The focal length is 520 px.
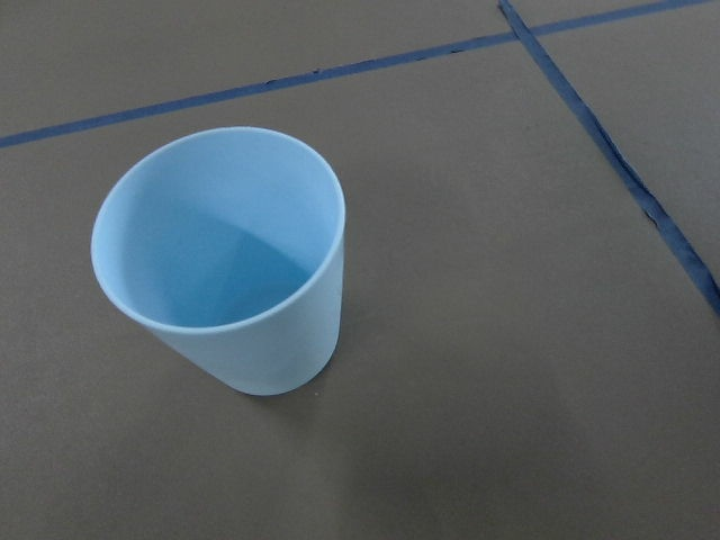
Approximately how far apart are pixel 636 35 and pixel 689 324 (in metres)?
0.20

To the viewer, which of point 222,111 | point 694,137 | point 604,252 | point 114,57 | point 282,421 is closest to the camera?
point 282,421

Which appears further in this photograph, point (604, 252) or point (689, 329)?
point (604, 252)

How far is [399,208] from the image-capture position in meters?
0.26

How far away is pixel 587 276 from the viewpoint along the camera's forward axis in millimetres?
232

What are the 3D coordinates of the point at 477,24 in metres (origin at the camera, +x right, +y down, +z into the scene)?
(0.076, -0.162, 0.340)

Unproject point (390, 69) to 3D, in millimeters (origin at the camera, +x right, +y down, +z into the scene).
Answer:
(18, -125, 320)

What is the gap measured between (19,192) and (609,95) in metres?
0.33

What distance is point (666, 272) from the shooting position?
0.23 metres

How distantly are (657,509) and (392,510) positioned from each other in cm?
9.2

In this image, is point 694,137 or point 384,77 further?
point 384,77

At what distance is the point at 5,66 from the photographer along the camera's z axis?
34.9 centimetres

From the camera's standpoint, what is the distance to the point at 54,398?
8.62 inches

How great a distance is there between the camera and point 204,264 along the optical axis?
0.20 meters

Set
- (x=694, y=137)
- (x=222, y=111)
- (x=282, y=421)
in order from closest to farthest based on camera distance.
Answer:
(x=282, y=421), (x=694, y=137), (x=222, y=111)

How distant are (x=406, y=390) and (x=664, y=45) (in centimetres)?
27.0

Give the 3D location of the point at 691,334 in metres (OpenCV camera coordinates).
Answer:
(0.136, 0.025, 0.215)

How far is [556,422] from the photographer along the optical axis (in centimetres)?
19.9

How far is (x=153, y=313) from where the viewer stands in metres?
0.17

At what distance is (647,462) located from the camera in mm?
189

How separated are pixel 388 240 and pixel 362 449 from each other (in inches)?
3.88

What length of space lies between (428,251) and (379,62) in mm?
146

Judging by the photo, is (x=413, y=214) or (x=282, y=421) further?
(x=413, y=214)
